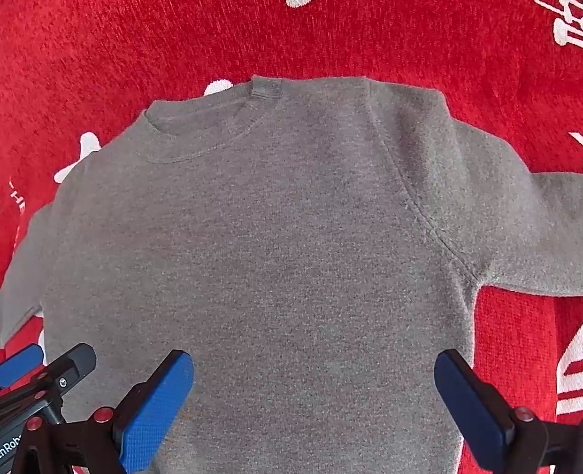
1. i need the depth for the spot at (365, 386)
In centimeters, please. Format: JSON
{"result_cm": 16.4}
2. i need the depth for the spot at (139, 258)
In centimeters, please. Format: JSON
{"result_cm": 22.8}
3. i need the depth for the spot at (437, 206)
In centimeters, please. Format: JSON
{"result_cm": 18.7}
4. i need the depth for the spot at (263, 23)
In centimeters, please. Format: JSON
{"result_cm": 22.0}
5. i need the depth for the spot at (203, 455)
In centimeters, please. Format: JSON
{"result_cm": 16.6}
